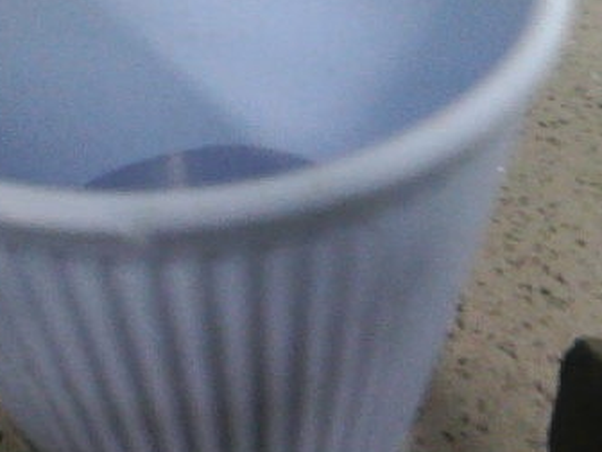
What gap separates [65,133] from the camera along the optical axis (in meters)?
0.138

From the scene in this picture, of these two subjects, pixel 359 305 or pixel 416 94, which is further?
pixel 416 94

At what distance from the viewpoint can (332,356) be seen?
0.091 meters

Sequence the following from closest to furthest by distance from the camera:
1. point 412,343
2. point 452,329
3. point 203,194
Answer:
point 203,194 → point 412,343 → point 452,329

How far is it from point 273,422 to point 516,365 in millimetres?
106

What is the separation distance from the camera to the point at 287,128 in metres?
0.147

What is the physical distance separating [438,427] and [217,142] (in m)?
0.073

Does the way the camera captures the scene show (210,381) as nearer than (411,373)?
Yes

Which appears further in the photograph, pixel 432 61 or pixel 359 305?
pixel 432 61

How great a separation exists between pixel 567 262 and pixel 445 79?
0.110 metres

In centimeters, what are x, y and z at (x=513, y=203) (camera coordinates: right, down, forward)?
(5.3, -0.6, 22.5)

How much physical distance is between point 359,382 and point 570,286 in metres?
0.119

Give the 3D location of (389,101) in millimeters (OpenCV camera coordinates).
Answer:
(13, -18, 129)

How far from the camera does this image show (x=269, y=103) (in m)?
0.146

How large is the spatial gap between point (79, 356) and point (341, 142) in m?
0.068

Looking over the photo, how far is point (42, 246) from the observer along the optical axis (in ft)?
0.233

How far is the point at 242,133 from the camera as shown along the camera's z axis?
151 mm

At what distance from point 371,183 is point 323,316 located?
0.017 meters

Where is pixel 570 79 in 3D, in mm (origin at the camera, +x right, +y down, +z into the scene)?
(79, -43, 263)

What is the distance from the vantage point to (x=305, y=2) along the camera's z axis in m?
0.133

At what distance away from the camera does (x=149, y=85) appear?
144 mm

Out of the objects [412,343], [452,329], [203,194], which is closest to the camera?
[203,194]

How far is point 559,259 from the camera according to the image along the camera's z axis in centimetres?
21.2
